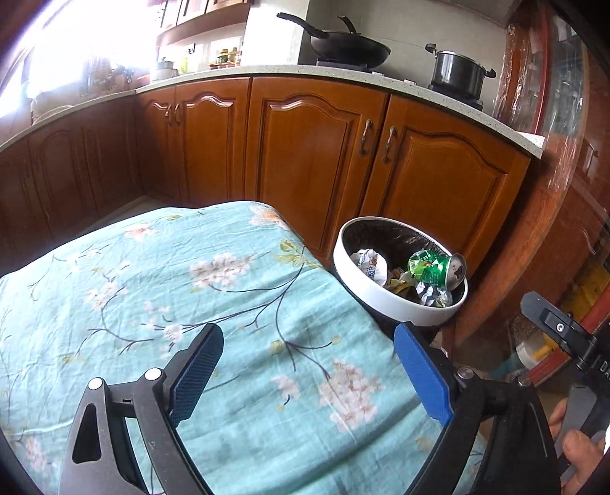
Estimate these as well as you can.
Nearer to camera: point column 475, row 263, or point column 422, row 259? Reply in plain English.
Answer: Looks like point column 422, row 259.
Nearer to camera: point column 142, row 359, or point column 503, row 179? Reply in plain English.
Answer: Looks like point column 142, row 359.
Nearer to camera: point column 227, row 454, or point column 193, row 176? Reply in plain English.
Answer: Looks like point column 227, row 454.
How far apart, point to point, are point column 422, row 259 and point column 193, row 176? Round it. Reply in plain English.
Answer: It comes to 104 cm.
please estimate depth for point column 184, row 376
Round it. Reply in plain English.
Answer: 7 cm or so.
